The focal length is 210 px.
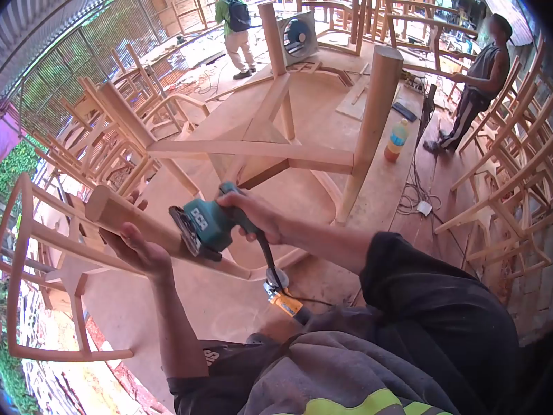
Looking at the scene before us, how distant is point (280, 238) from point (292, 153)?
0.25 meters

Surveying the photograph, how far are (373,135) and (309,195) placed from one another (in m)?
0.58

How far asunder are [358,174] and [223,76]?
329.1cm

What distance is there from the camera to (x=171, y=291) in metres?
0.29

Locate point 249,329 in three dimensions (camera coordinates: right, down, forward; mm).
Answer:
(-100, 475, 728)

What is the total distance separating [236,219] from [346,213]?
463mm

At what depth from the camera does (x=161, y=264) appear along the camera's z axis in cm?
25.6

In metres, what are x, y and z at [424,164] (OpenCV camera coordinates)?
(1.438, -0.406, 1.653)

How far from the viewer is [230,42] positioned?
236.0 cm

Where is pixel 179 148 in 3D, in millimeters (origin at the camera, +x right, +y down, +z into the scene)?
(-294, -181, 584)

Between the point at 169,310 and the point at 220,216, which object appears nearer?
the point at 169,310

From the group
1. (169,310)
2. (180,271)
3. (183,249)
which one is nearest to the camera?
(169,310)

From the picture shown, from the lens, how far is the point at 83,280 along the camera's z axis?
1.902 feet

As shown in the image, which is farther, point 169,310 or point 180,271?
point 180,271

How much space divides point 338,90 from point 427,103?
70.8 centimetres

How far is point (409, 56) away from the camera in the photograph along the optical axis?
4.353 ft

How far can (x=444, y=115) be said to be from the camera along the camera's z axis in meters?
1.88

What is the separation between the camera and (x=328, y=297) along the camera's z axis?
0.74 meters

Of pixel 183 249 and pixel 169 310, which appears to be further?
pixel 183 249

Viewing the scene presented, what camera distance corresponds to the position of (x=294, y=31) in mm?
1204

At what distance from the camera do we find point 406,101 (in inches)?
41.72

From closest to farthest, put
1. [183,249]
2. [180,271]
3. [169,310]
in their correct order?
1. [169,310]
2. [183,249]
3. [180,271]

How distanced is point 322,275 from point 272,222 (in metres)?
0.52
